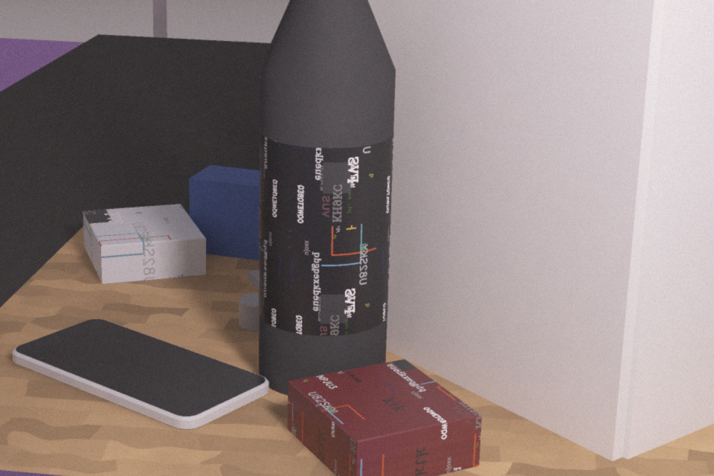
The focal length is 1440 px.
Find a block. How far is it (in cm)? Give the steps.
Location: (227, 210)
Edge pixels: (224, 166), (224, 256)
Size in the image = 256 - 166 = 90 px
Physical size ~ 6.7 cm
Depth = focal length * physical size / size in the image = 1440 * 6.7 / 90 = 107.2 cm
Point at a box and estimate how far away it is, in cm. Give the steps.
Location: (384, 422)
Edge pixels: (288, 417), (481, 417)
Size in the image = 481 - 288 = 193 px
Physical size ~ 10.8 cm
Depth = focal length * physical size / size in the image = 1440 * 10.8 / 193 = 80.6 cm
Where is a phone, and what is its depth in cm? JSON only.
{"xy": [142, 373], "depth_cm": 83.7}
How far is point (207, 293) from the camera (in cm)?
98.7
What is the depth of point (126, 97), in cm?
153.9
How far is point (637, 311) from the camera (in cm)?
74.3
